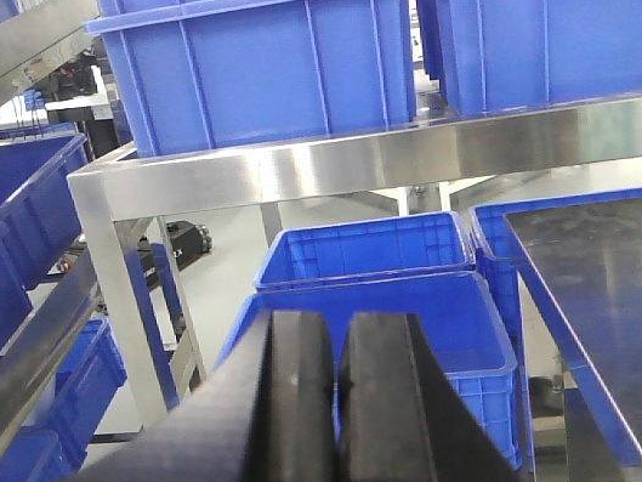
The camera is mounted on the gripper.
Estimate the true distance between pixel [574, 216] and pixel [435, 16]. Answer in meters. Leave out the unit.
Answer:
0.285
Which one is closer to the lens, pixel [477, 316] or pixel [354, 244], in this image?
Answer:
pixel [477, 316]
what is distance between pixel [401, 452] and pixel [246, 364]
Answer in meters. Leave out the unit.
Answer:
0.028
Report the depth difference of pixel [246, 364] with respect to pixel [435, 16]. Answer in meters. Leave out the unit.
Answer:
-0.598
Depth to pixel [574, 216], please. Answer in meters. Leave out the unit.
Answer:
0.583
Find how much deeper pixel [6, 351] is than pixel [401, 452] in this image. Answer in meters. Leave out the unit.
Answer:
0.855
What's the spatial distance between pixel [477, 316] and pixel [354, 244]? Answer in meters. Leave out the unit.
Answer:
0.429
